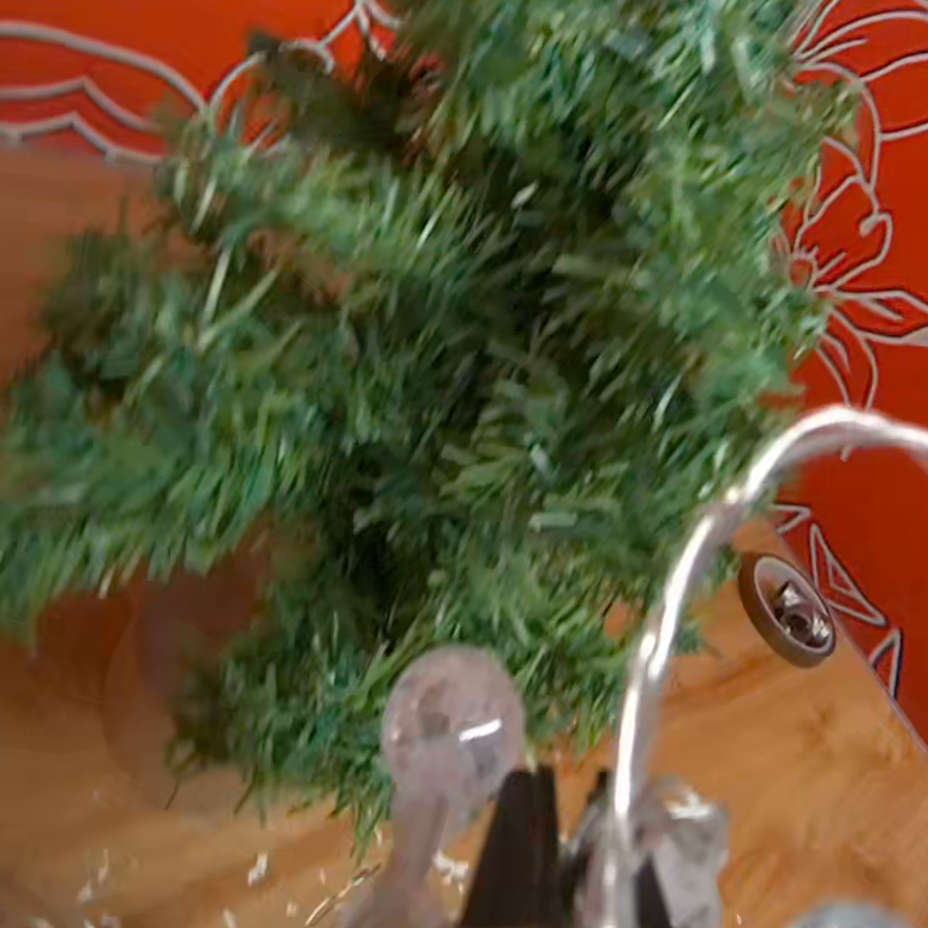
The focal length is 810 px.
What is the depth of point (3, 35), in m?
0.498
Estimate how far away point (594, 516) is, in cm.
21.2
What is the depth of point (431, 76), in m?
0.206
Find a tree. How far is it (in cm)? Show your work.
Pixel: (439, 335)
Endpoints: (286, 48), (797, 356)
Size in the image = sqrt((797 - 286)^2 + (356 - 48)^2) = 597 px
Real size: about 17.1 cm
Depth = focal length * real size / size in the image = 810 * 17.1 / 597 = 23.2 cm
